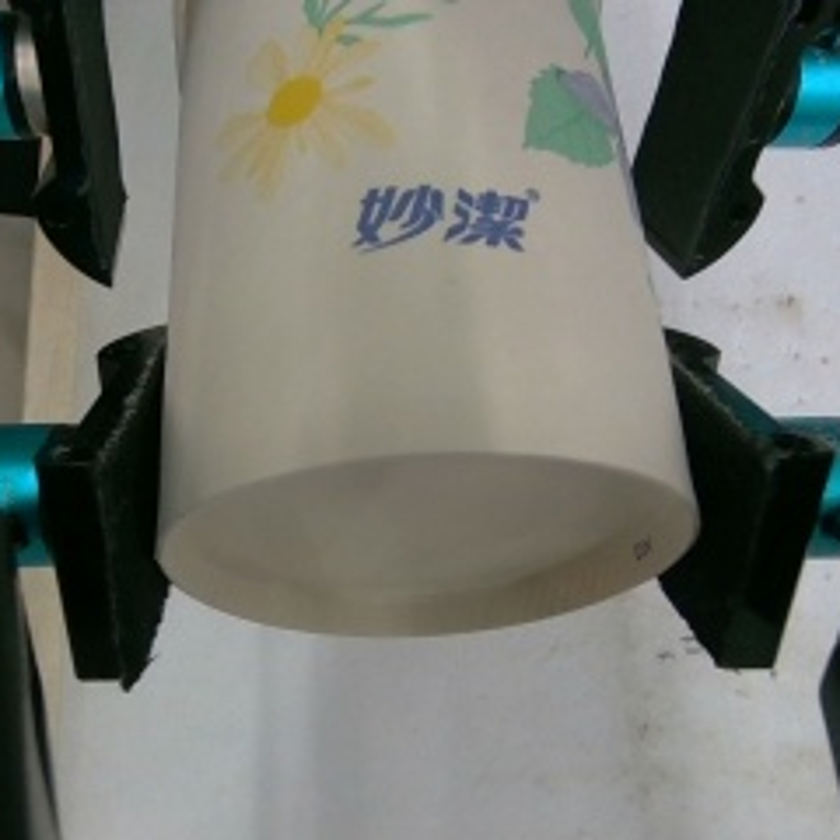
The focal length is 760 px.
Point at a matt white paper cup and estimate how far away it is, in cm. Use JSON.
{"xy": [428, 477], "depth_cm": 6.8}
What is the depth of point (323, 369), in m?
0.068
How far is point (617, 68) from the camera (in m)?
0.253
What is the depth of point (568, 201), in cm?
7.6
